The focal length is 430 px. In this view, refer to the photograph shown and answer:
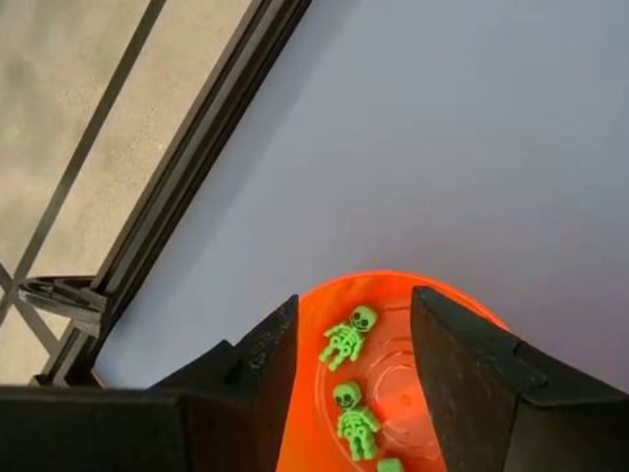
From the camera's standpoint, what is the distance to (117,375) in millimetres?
276

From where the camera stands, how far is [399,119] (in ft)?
0.678

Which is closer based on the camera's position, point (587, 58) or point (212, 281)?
point (587, 58)

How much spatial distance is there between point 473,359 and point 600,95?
0.155 m

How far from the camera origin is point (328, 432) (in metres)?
0.203

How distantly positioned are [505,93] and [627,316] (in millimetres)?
104

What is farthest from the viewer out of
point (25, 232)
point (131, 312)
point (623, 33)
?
point (25, 232)

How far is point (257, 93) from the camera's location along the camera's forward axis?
24.3cm

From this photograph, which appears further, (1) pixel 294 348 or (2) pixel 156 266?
(2) pixel 156 266

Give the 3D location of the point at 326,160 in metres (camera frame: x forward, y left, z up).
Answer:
(0.222, -0.006, 0.039)

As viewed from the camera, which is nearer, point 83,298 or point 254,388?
point 254,388

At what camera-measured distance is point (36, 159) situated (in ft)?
5.429

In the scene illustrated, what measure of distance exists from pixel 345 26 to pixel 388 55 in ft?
0.101

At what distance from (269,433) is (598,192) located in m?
0.168

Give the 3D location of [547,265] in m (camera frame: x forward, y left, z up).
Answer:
(0.176, -0.097, -0.012)

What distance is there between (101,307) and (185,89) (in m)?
1.227

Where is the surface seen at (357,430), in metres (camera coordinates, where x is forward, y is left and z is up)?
(0.189, -0.019, -0.087)

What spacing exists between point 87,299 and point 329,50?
20.4cm

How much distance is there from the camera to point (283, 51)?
23.8cm

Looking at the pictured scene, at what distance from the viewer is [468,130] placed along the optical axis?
19.3 centimetres

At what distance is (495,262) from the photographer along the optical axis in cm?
18.4

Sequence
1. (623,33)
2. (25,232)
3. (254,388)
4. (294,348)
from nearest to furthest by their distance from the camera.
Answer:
(254,388)
(294,348)
(623,33)
(25,232)

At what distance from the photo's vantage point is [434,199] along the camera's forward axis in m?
0.197
